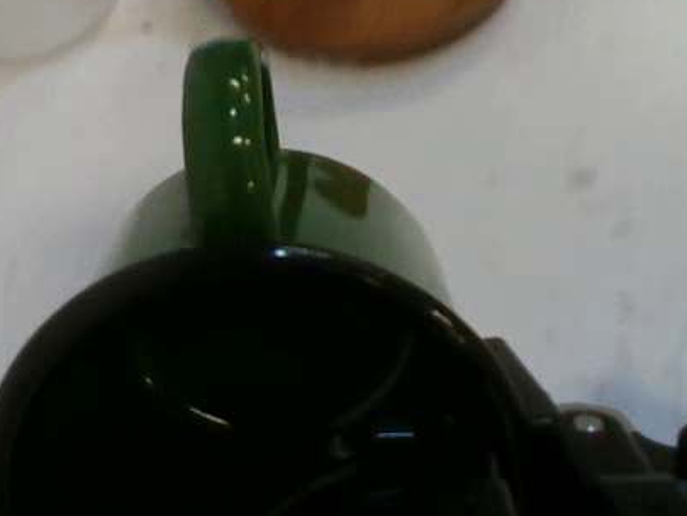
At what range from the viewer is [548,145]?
16.07 inches

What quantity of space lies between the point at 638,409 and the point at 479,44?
0.168 m

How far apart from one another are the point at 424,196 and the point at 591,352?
0.288ft

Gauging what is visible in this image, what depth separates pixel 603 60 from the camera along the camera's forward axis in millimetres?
423

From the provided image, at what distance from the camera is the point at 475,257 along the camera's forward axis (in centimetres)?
38.9

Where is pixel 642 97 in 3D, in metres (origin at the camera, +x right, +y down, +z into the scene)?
(0.117, -0.064, 0.412)

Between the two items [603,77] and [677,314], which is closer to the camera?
[677,314]

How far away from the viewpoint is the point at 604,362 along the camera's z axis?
0.364 m

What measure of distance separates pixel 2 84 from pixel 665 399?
312mm

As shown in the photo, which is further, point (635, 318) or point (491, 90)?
point (491, 90)

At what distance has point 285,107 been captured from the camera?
0.434 m

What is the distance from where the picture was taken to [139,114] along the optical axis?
0.444 m

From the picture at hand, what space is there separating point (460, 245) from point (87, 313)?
0.857 feet

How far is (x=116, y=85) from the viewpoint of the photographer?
45.3 centimetres

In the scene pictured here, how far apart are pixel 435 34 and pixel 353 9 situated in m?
0.038

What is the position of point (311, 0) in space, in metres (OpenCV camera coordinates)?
(-0.014, -0.111, 0.440)

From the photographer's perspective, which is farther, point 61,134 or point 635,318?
point 61,134

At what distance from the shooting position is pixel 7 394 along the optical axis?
0.150m

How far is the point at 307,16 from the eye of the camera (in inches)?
17.16

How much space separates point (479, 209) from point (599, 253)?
1.87 inches

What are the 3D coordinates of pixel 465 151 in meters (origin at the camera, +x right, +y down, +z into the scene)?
(0.049, -0.043, 0.412)
